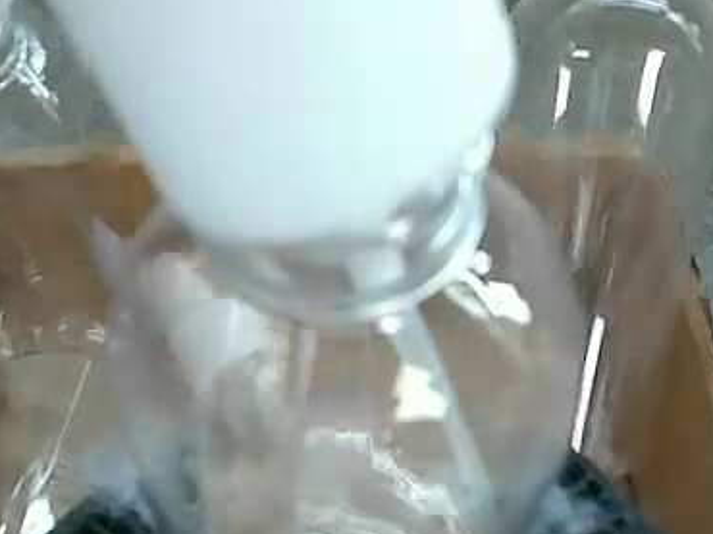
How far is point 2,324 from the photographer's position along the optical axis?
19.5cm

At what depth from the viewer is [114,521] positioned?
105mm

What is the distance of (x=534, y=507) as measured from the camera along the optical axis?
0.105 m

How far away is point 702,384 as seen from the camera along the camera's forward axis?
16.7cm

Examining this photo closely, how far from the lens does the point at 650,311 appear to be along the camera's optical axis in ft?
0.601

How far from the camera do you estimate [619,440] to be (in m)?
0.190

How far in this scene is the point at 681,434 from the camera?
0.575 feet

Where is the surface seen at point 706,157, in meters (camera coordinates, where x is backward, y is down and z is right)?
(-0.241, -0.028, 0.091)

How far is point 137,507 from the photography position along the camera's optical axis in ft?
0.348

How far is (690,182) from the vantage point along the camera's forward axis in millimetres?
236
